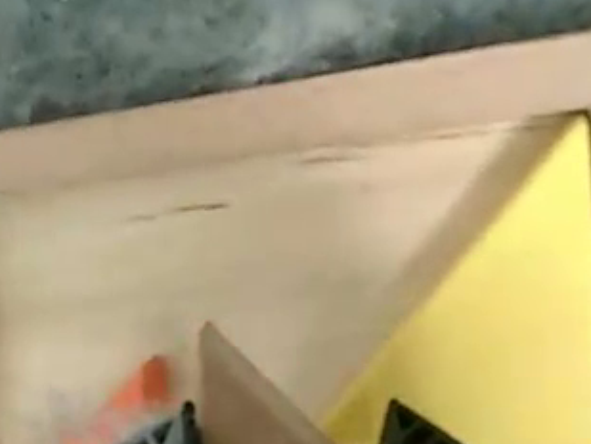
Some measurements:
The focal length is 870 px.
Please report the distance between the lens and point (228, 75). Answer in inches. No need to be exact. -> ~5 inches
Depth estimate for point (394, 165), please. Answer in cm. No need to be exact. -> ~13 centimetres
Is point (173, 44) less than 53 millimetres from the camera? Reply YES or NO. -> NO
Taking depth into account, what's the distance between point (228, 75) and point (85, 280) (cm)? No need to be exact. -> ~4 centimetres
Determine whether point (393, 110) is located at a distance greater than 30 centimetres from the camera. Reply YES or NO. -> NO
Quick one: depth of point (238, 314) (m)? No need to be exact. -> ~0.14 metres
